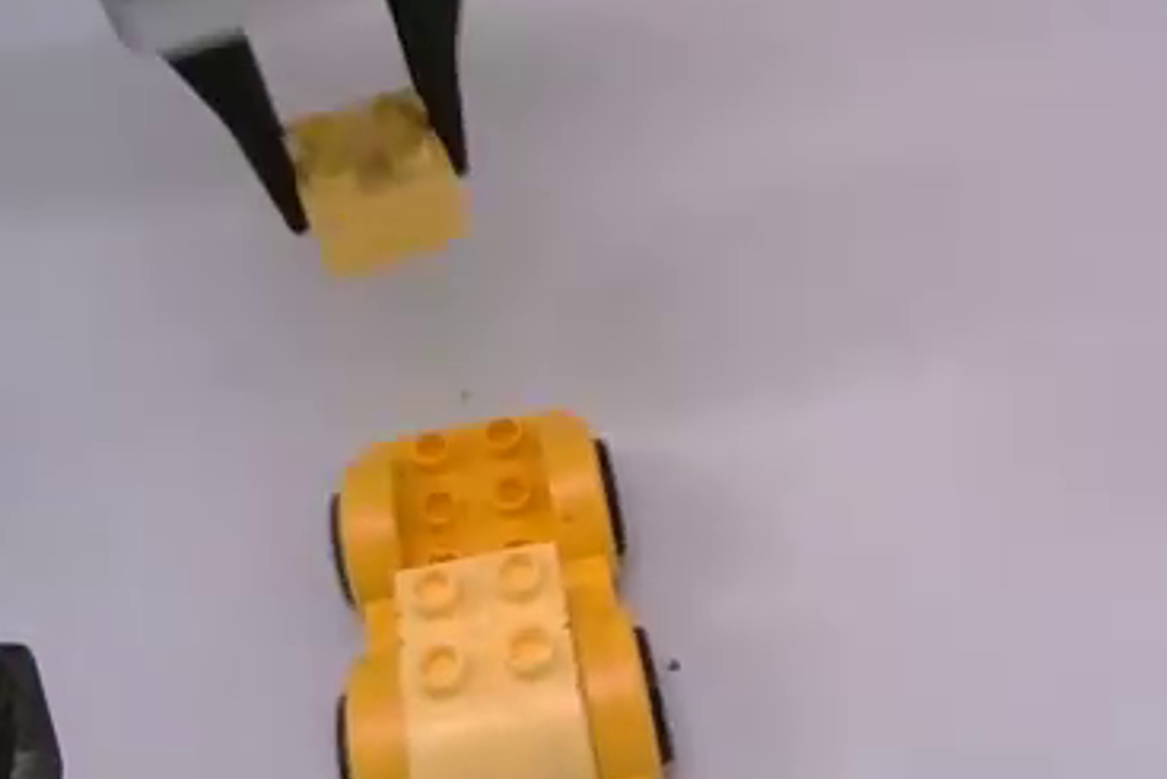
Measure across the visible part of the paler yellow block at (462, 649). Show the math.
Actual size ≈ 5.4 cm
Edge pixels: (349, 672), (630, 616)
Size in pixels = sqrt((630 - 349)^2 + (672 - 616)^2) = 287 px
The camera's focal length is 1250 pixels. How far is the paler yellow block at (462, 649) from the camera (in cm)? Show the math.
Depth = focal length * actual size / size in pixels = 1250 * 5.4 / 287 = 23.5 cm
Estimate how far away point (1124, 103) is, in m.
0.388
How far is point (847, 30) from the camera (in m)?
0.424
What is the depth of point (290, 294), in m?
0.350
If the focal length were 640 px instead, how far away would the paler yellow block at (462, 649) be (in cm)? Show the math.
Depth = focal length * actual size / size in pixels = 640 * 5.4 / 287 = 12.0 cm
